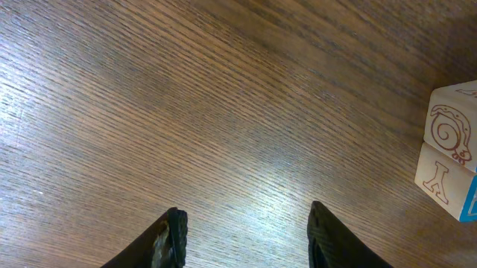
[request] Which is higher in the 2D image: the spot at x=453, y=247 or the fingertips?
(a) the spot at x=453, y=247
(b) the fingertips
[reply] (b)
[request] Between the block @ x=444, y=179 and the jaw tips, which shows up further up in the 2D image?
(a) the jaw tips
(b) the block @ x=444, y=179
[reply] (b)
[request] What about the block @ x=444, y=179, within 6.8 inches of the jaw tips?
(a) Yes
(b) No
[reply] (a)
